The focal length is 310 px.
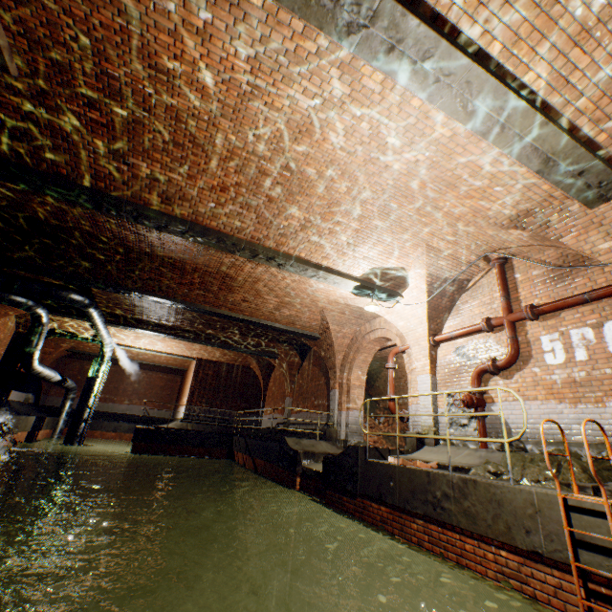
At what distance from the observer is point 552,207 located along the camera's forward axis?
17.9 ft

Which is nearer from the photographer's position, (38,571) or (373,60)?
(373,60)

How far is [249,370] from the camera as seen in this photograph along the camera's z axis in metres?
21.3

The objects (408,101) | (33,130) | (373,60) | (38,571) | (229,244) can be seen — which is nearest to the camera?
(373,60)

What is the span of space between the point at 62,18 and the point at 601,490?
820 centimetres

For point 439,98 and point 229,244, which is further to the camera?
point 229,244

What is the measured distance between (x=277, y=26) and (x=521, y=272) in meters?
6.86

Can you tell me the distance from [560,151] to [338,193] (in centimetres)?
340

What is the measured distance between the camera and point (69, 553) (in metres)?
12.3

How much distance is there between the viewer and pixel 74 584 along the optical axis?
1087 centimetres

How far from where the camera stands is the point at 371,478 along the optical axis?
6508 mm

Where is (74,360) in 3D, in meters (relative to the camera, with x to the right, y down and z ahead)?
(-19.17, 4.55, 25.30)

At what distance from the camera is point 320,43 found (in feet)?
11.5

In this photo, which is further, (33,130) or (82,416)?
(82,416)

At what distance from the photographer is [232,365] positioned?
2092 centimetres

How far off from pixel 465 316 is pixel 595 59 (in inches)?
223

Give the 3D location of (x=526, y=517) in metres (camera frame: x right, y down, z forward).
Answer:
(2.77, 2.66, 3.85)

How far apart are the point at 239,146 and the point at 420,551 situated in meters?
7.38

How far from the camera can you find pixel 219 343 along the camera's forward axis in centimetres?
1611

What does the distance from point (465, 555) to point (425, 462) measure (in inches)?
78.3

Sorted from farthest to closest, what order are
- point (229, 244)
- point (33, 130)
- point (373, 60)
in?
point (229, 244), point (33, 130), point (373, 60)

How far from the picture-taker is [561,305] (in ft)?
19.8

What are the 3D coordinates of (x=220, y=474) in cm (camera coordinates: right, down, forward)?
(-463, 914, 1656)
